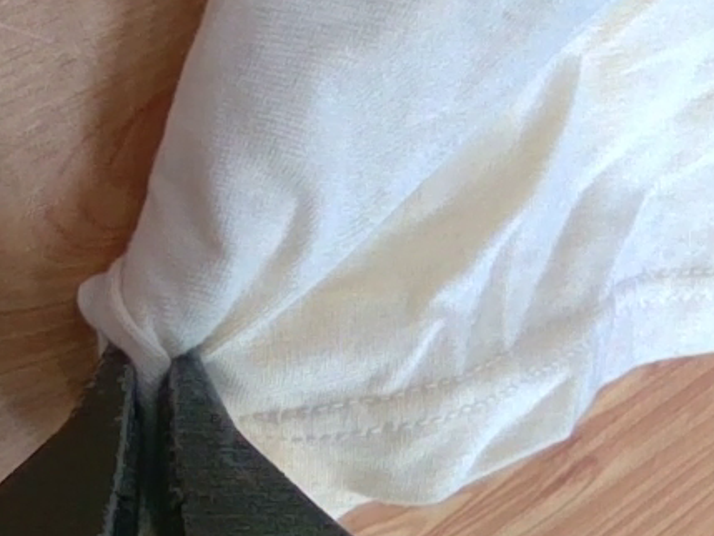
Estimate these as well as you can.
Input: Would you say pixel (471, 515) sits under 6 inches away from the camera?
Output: No.
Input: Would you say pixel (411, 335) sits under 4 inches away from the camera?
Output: No.
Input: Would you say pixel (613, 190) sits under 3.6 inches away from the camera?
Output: No.
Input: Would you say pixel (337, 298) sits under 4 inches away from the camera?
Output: No.
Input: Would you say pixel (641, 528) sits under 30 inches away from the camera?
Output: Yes.
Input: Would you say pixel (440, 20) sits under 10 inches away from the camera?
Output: Yes.
